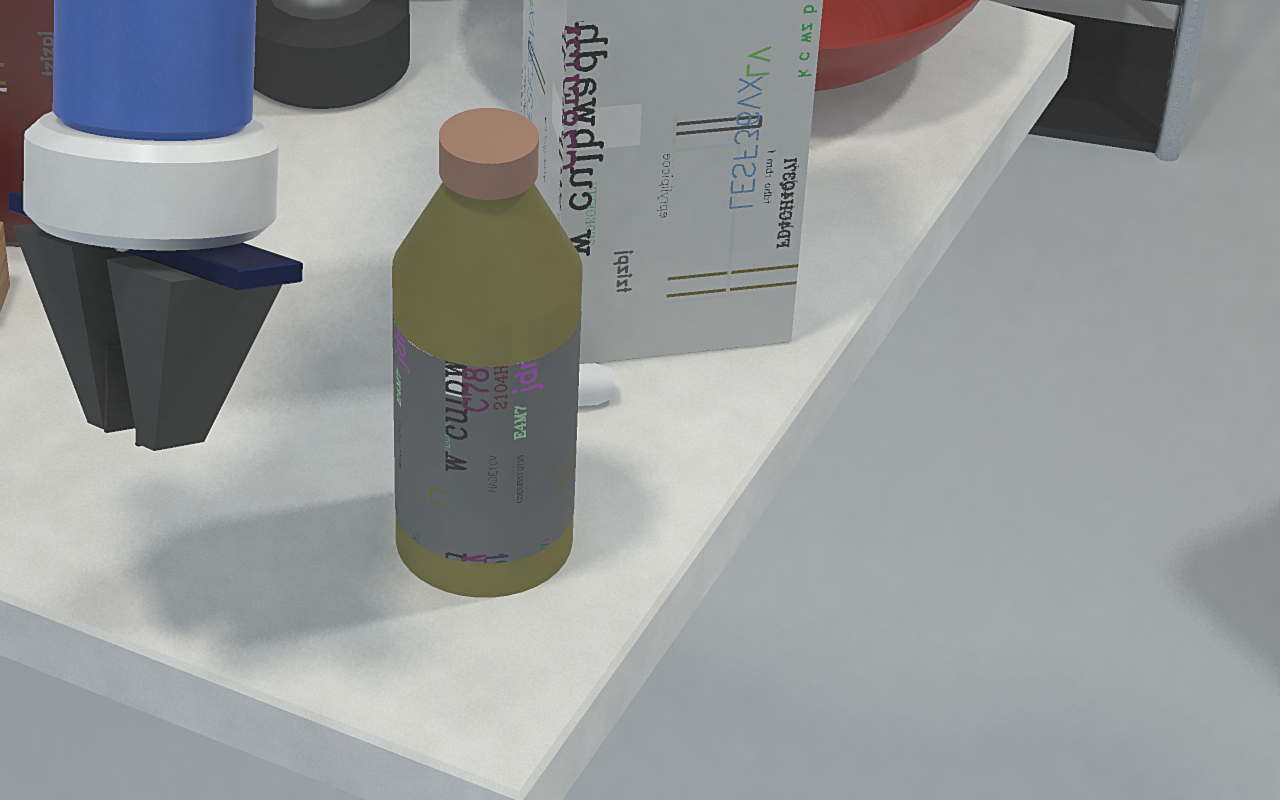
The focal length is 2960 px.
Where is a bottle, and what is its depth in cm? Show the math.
Position in the image: (486, 368)
Edges: (393, 353), (579, 353)
Apparent size = 579 − 393 = 186 px
Real size ≈ 5.8 cm
Distance from the camera = focal length × real size / apparent size = 2960 × 5.8 / 186 = 92.3 cm
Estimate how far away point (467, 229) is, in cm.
88.9
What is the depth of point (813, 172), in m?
1.163
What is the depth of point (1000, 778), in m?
2.098
